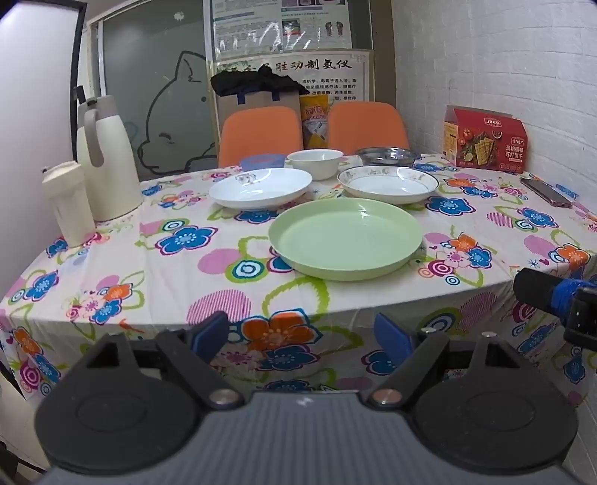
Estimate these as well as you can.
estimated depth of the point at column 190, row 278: 287 millimetres
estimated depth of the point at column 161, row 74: 1303 millimetres
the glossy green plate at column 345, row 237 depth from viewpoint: 347 millimetres
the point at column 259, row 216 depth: 416 millimetres
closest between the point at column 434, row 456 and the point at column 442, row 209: The point at column 434, row 456
